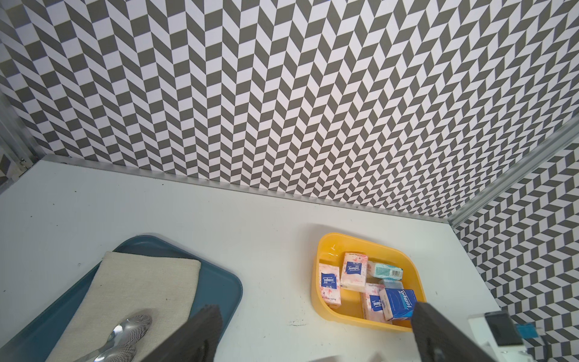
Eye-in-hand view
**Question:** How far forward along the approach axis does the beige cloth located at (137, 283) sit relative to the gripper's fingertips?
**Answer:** That'd be 0.165 metres.

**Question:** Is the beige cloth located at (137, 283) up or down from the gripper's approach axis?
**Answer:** Shift down.

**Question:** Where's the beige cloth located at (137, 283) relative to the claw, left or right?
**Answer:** Should be left.

